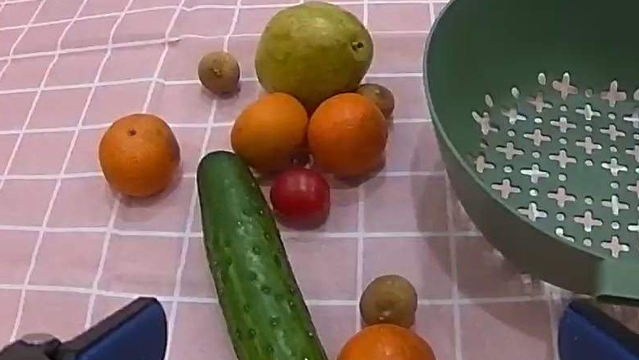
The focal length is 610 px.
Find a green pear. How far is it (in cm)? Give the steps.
Position in the image: (315, 53)
Edges: (262, 31), (364, 75)
Span in the image = sqrt((364 - 262)^2 + (75 - 31)^2) = 111 px
Real span: about 6.4 cm
Depth = focal length * real span / span in the image = 610 * 6.4 / 111 = 35.2 cm
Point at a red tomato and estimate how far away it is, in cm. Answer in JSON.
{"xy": [299, 197], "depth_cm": 31.2}
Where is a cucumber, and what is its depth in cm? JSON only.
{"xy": [265, 301], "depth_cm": 25.9}
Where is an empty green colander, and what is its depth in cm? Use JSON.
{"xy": [618, 69], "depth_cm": 36.1}
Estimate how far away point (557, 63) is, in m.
0.367
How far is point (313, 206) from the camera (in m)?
0.312
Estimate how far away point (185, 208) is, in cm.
33.4
